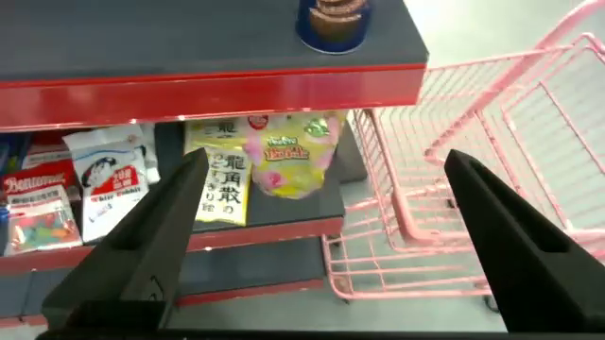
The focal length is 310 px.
What's the range from the camera to the spot at (22, 229)?
A. 58.5 centimeters
B. 84.5 centimeters
Answer: A. 58.5 centimeters
The spot at (313, 84) nearer to the lens than the packets at (283, 155)?
A. Yes
B. No
Answer: A. Yes
In this picture, how far from the camera is the spot at (364, 77)?
A. 15.8 centimeters
B. 8.8 centimeters
C. 4.9 centimeters
D. 28.6 centimeters
Answer: D. 28.6 centimeters
The spot at (126, 285) vs the spot at (171, 24), which is nearer the lens?
A. the spot at (126, 285)
B. the spot at (171, 24)
Answer: A. the spot at (126, 285)
Tell me the distance from the camera to the spot at (298, 143).
A. 81.0 centimeters
B. 55.0 centimeters
Answer: B. 55.0 centimeters
From the viewpoint of this shot, is the spot at (221, 187) under 40 centimeters away?
A. Yes
B. No
Answer: B. No
Distance of the spot at (22, 229) relative to the packets at (283, 155)?
A. 50.8 centimeters
B. 30.5 centimeters
Answer: A. 50.8 centimeters
Work out how far the spot at (313, 84) is from the spot at (221, 187).
A. 41.6 centimeters
B. 60.3 centimeters
Answer: A. 41.6 centimeters
